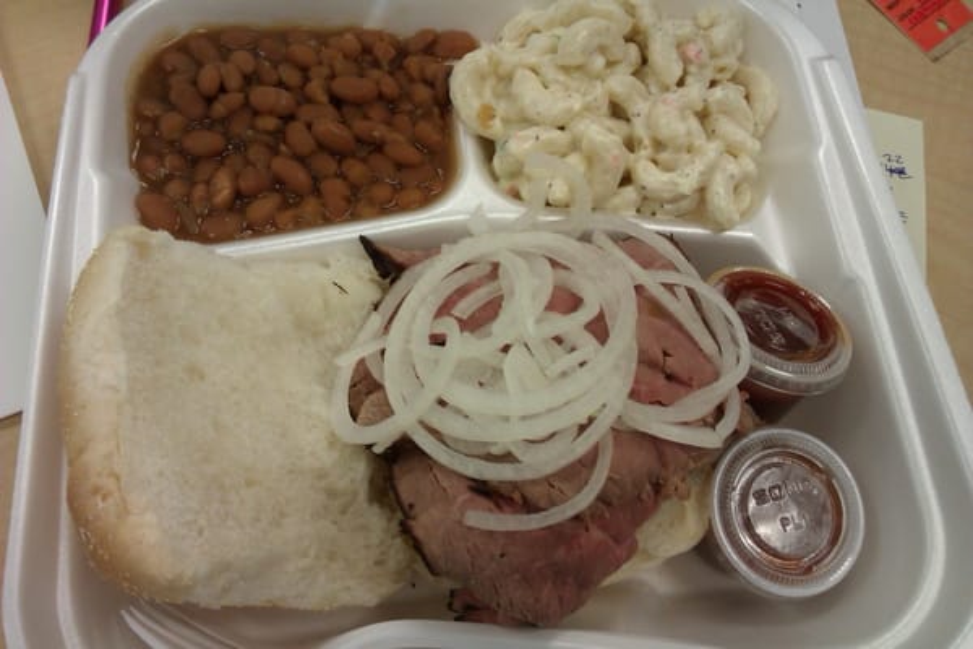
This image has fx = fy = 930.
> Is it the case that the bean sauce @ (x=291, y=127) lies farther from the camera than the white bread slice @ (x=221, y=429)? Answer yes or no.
yes
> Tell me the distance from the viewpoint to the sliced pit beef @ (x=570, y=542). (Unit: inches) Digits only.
9.2
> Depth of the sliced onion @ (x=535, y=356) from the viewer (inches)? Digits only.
9.2
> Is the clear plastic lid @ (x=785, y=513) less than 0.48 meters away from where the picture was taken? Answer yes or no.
yes
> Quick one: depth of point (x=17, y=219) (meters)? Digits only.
0.306
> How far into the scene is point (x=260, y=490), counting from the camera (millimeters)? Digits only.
224
